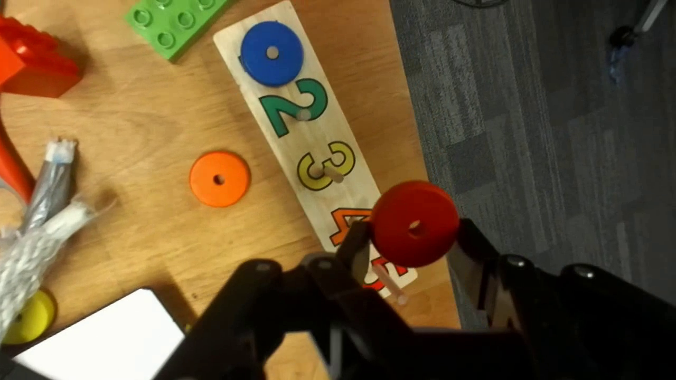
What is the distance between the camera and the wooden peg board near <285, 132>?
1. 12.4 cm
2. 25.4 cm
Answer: 2. 25.4 cm
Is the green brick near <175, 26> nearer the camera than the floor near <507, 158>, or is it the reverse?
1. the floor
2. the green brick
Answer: 2. the green brick
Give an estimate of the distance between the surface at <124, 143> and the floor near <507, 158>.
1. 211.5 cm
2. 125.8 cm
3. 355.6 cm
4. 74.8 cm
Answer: 2. 125.8 cm
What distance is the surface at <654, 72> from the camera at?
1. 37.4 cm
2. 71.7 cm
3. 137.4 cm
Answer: 3. 137.4 cm
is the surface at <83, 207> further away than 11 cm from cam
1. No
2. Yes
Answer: 2. Yes
